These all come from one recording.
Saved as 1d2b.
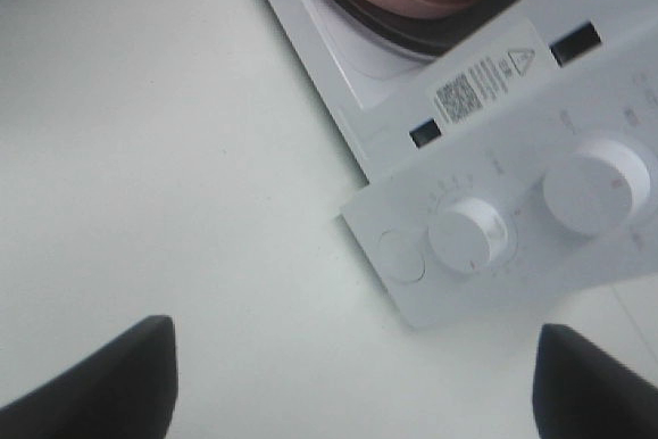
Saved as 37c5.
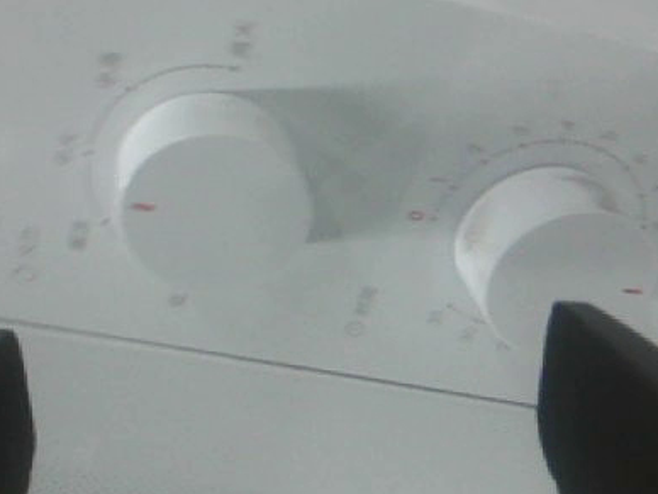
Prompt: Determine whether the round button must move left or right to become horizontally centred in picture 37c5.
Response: right

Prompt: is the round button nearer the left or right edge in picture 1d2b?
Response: right

